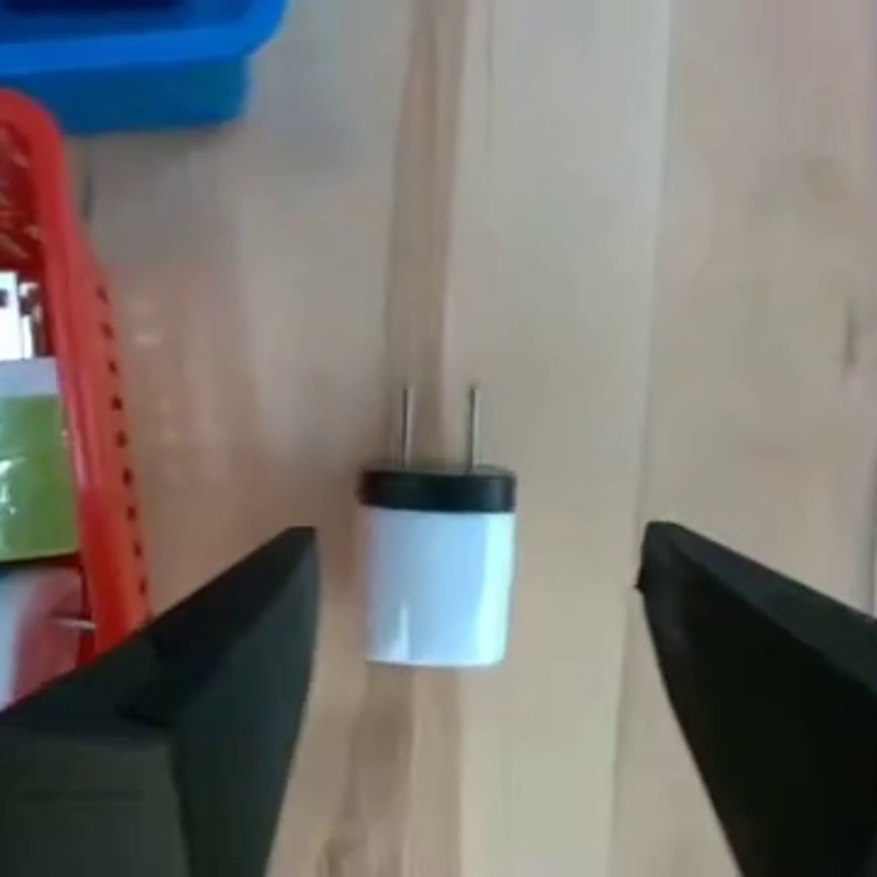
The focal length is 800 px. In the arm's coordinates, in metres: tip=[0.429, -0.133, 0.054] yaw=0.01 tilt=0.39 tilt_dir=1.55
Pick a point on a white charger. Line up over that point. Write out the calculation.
White charger: pixel (439, 507)
Spot straight below the gripper: (481, 546)
Gap right in the picture: about -0.007 m
Gap up in the picture: about 0.007 m
Picture right, in the arm's axes = (cos(yaw), sin(yaw)) = (cos(0.01), sin(0.01)) = (1.000, 0.010)
Picture up, in the arm's axes = (-sin(yaw), cos(yaw)) = (-0.010, 1.000)
Move = gap right * picture right + gap up * picture up = -0.007 * (1.000, 0.010) + 0.007 * (-0.010, 1.000) = (-0.007, 0.007) m
New position = tip + move = (0.429, -0.133) + (-0.007, 0.007) = (0.422, -0.126) m
Length of the move = sqrt((-0.007)^2 + 0.007^2) = 0.010 m
Lined up before the move (within 0.02 m)? 0.010 < 0.02, so yes
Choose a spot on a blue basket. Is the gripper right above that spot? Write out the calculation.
Blue basket: pixel (137, 71)
Spot straight below the gripper: (481, 546)
Gap right in the picture: about -0.052 m
Gap up in the picture: about 0.072 m
Picture right, in the arm's axes = (cos(yaw), sin(yaw)) = (cos(0.01), sin(0.01)) = (1.000, 0.010)
Picture up, in the arm's axes = (-sin(yaw), cos(yaw)) = (-0.010, 1.000)
Move = gap right * picture right + gap up * picture up = -0.052 * (1.000, 0.010) + 0.072 * (-0.010, 1.000) = (-0.053, 0.071) m
New position = tip + move = (0.429, -0.133) + (-0.053, 0.071) = (0.376, -0.062) m
Length of the move = sqrt((-0.053)^2 + 0.071^2) = 0.089 m
Lined up (within 0.02 m)? 0.089 >= 0.02, so no
